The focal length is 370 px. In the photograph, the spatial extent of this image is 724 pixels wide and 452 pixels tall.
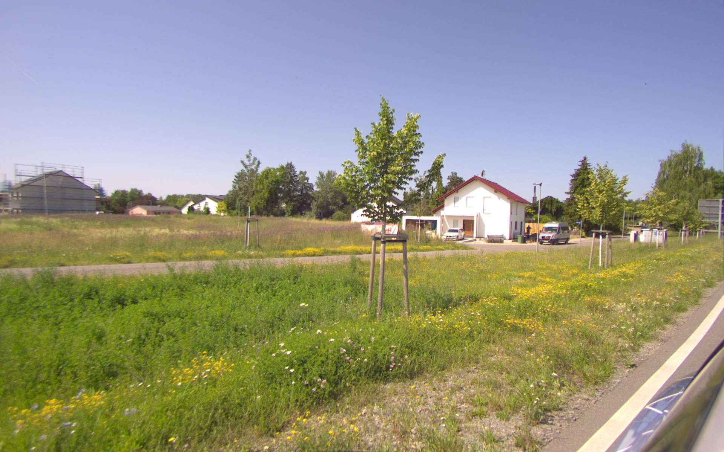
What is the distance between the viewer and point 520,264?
17046 millimetres

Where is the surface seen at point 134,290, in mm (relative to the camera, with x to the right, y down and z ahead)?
(-4971, 1474, 8359)

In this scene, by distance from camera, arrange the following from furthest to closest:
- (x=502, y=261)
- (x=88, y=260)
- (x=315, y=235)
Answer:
(x=315, y=235)
(x=502, y=261)
(x=88, y=260)

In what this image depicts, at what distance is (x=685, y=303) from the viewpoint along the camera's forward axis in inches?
270

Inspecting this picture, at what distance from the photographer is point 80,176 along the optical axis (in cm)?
7098

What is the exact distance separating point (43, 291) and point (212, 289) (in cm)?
324

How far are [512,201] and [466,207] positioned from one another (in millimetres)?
5974

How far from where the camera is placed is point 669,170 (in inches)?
2699

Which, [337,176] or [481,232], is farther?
[481,232]

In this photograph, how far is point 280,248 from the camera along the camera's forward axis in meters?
20.0

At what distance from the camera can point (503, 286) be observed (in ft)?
36.3

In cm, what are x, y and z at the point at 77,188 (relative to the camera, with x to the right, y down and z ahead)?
(-5266, -609, 7044)

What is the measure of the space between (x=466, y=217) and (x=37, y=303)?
49.9 metres

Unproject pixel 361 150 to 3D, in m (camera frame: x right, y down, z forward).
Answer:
(0.08, -1.29, 7.00)

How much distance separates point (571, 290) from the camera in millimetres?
7663

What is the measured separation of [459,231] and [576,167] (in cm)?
3403

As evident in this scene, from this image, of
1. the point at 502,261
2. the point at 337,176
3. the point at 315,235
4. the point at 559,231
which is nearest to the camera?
the point at 337,176

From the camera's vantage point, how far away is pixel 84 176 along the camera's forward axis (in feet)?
234

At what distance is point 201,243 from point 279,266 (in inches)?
317

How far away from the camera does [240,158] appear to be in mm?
19608

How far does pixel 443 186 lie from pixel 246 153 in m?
62.3

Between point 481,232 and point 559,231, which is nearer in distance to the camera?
point 559,231
